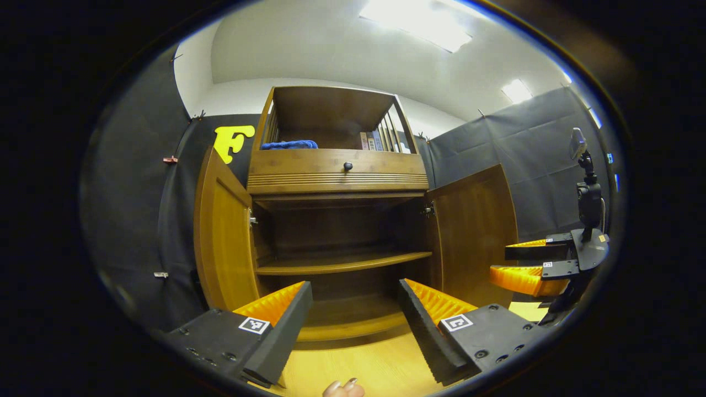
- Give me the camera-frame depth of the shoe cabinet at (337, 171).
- 50.2 centimetres
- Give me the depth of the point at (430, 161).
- 145.3 centimetres
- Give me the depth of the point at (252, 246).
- 40.2 centimetres
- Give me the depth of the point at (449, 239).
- 46.0 centimetres
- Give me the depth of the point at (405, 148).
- 122.1 centimetres
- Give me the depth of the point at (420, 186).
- 54.8 centimetres
